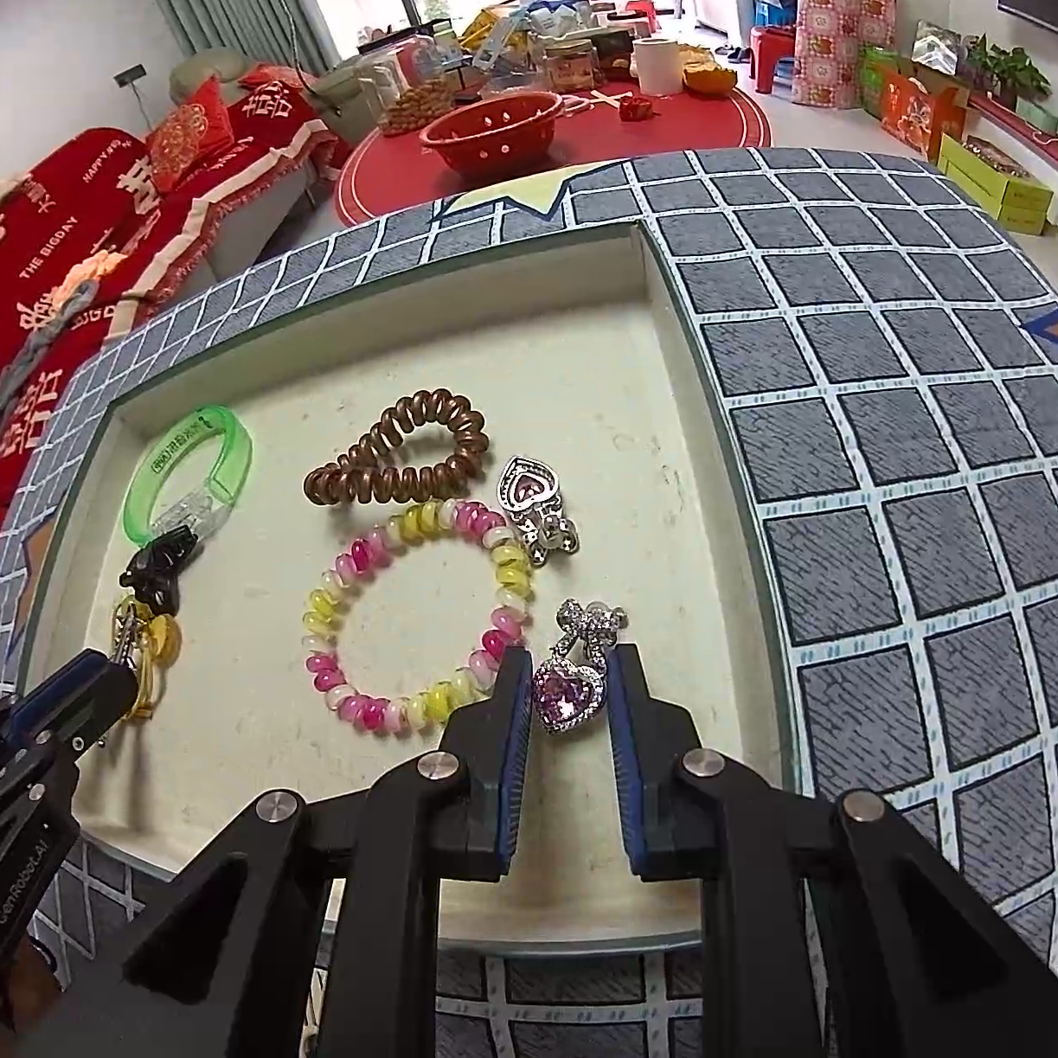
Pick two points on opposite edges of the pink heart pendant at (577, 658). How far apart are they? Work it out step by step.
True size ≈ 3.5 cm
Edge pixels: (556, 735), (594, 602)
Size in the image = √((594 - 556)² + (735 - 602)²) = 138 px
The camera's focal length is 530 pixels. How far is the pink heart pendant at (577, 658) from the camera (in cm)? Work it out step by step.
Depth = focal length × true size / size in the image = 530 × 3.5 / 138 = 13.4 cm
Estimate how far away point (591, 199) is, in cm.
24.9
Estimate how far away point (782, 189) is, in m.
0.23
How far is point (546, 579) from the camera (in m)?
0.15
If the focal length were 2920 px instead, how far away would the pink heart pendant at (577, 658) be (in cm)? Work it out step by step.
Depth = focal length × true size / size in the image = 2920 × 3.5 / 138 = 74.1 cm
